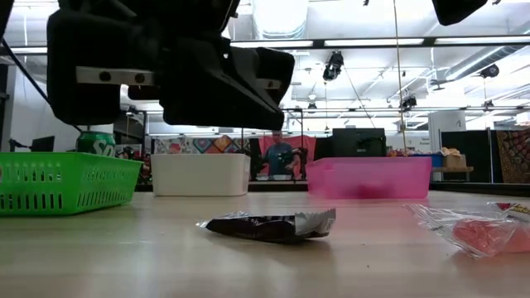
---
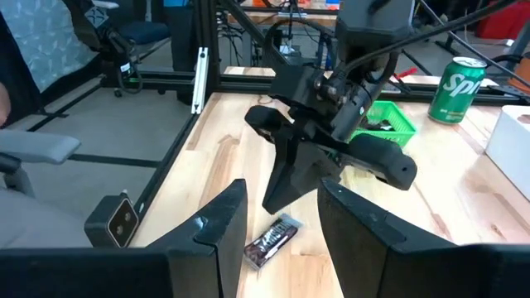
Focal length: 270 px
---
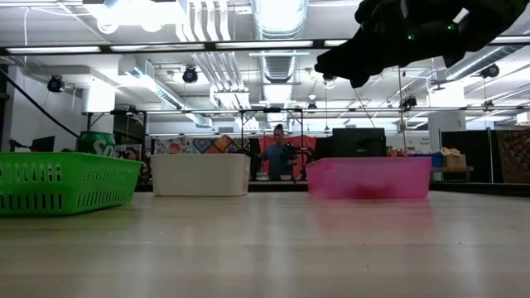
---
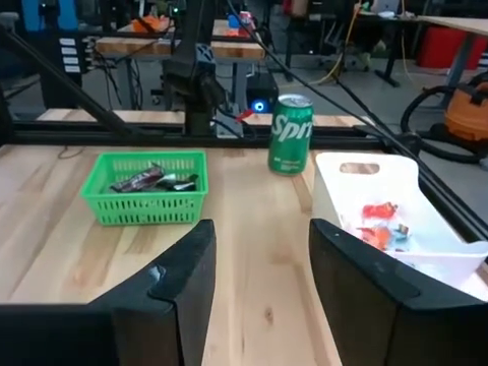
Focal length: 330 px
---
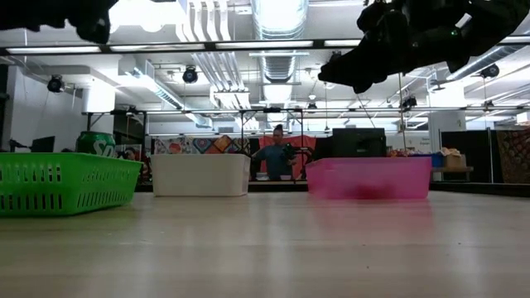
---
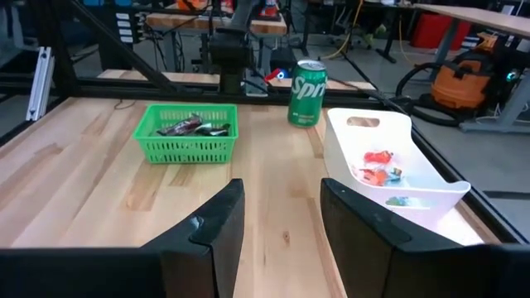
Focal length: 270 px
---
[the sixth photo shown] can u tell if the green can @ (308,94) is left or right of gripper Right.
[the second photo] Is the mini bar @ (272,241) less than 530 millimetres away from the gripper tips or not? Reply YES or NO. YES.
